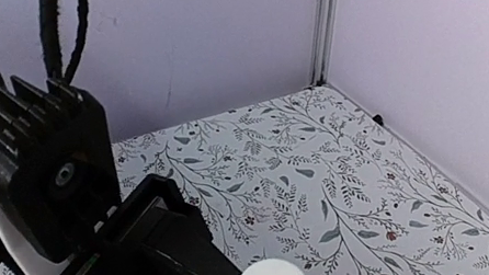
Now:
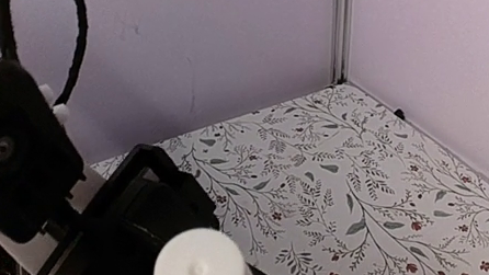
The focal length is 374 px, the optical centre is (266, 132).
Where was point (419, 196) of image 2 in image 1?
[395, 205]
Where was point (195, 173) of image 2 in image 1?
[168, 172]
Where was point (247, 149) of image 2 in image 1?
[221, 149]
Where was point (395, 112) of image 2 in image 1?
[373, 117]
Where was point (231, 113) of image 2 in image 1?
[207, 111]
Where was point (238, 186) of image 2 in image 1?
[211, 188]
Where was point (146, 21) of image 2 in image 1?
[125, 13]
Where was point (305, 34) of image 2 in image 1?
[286, 34]
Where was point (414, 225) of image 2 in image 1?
[389, 235]
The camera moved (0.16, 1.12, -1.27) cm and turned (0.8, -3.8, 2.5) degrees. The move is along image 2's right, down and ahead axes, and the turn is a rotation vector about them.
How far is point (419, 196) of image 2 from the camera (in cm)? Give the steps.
Match in image 1: (395, 205)
Lens distortion: too large to triangulate
Estimated depth ≈ 53.9 cm
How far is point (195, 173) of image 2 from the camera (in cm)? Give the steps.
Match in image 1: (168, 172)
Lens distortion: small
With the camera's turn undone = (168, 172) rotated by (-0.8, 3.8, -2.5) degrees = (196, 180)
Disparity in y = 180 − 173 = 7 px, too small to triangulate
Estimated depth ≈ 60.7 cm
